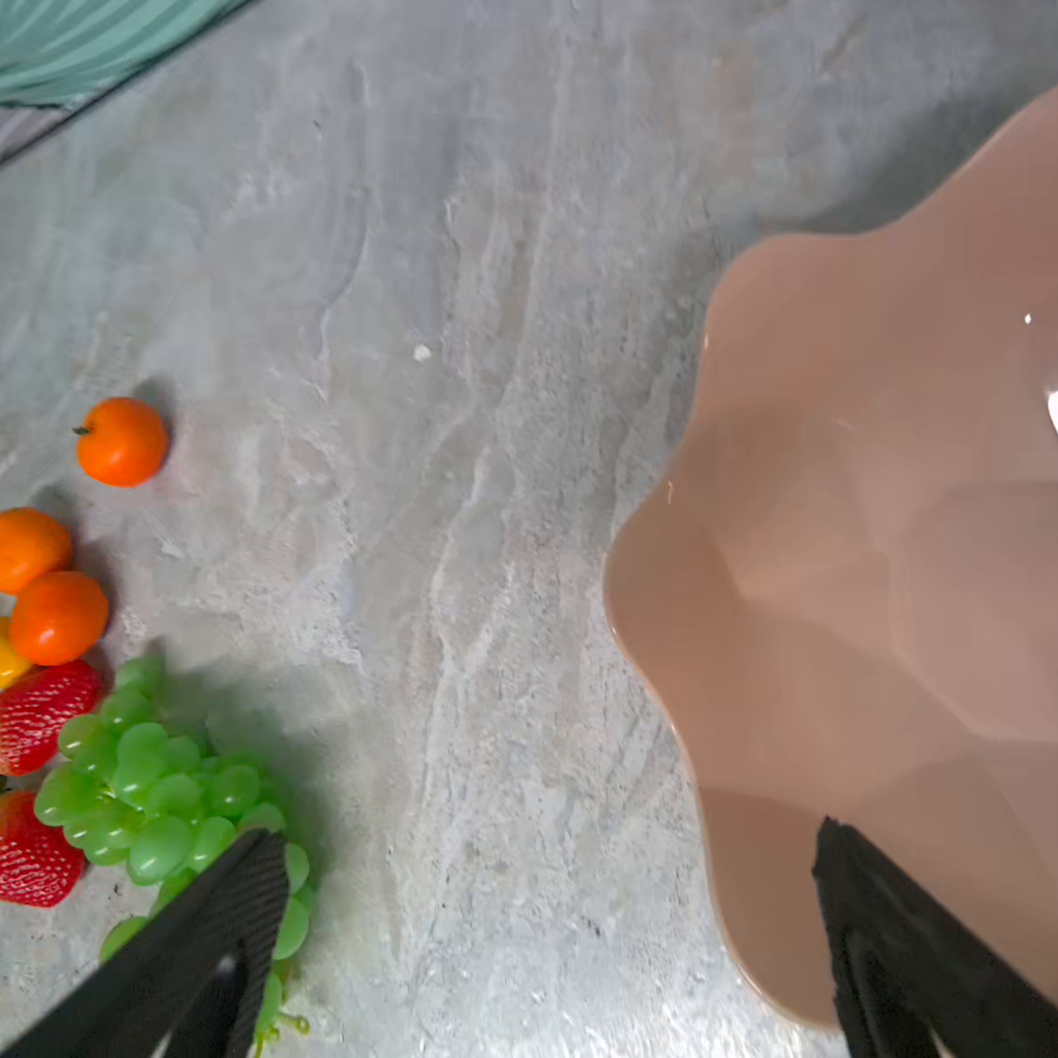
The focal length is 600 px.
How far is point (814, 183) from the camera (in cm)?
24.6
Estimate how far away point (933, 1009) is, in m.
0.068
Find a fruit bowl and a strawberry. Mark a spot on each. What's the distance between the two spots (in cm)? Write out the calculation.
Fruit bowl: pixel (987, 585), depth: about 20.5 cm
Strawberry: pixel (18, 721), depth: about 27.9 cm
Gap across the image: about 40.5 cm
Depth gap = 27.9 - 20.5 = 7.4 cm
Distance = sqrt(gap across the image^2 + depth gap^2) = sqrt(40.5^2 + 7.4^2) = 41.2 cm
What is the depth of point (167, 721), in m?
0.287
